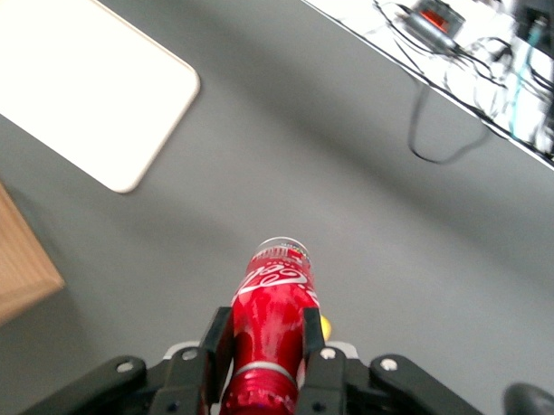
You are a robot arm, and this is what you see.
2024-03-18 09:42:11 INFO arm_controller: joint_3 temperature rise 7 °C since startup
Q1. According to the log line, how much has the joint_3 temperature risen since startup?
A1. 7 °C

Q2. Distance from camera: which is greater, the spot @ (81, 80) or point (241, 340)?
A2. the spot @ (81, 80)

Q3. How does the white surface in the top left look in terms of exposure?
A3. It is very bright and looks washed out, with almost no detail visible.

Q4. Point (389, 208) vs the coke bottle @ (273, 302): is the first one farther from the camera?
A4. yes

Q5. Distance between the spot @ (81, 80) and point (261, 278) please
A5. 643 millimetres

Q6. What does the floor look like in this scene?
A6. It is a plain, smooth grey floor.

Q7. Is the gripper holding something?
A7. Yes, there is a red container between its fingers.

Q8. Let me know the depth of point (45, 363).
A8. 669 millimetres

